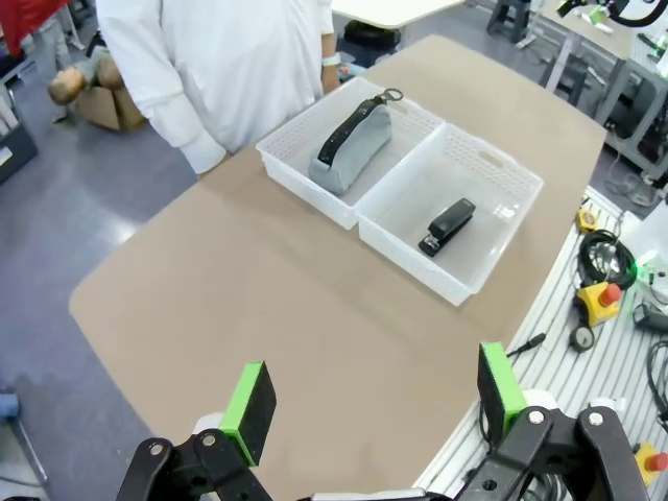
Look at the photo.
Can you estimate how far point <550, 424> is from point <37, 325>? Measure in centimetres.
206.9 cm
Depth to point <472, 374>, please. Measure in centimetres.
50.6 cm
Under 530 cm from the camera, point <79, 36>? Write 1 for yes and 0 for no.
1
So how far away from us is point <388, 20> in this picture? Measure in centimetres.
105.6 cm
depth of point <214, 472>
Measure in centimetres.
8.1 cm
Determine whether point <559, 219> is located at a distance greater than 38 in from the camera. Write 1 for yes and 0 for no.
0
